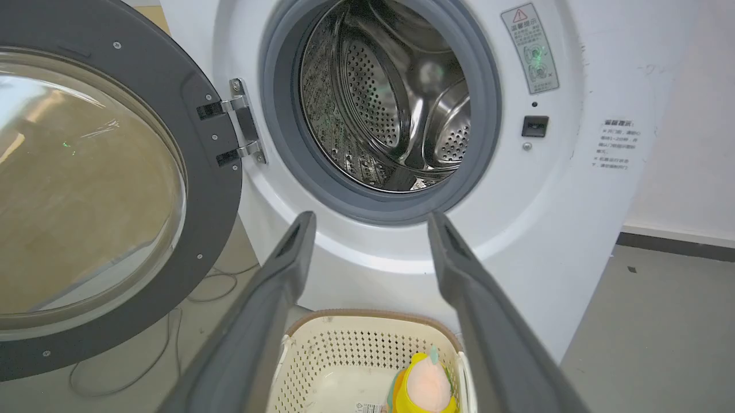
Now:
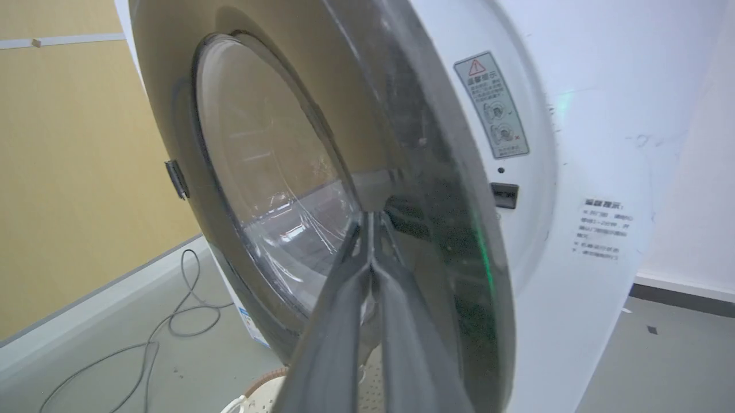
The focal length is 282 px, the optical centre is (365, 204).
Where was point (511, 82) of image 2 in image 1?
[549, 26]
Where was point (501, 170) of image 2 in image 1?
[534, 104]
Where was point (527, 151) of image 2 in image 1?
[557, 86]
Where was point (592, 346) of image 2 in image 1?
[602, 250]
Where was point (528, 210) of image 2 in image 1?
[555, 137]
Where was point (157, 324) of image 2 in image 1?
hidden
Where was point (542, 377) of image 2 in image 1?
[559, 286]
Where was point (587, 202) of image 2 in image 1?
[606, 122]
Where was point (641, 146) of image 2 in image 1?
[648, 74]
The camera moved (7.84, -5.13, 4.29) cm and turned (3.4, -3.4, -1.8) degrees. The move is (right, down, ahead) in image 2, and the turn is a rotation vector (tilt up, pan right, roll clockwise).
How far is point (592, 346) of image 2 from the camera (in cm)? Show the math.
In image 1: (602, 250)
Lens distortion: too large to triangulate
Depth ≈ 24.8 cm
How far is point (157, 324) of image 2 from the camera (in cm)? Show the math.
In image 1: hidden, so can't triangulate
Depth ≈ 79.8 cm
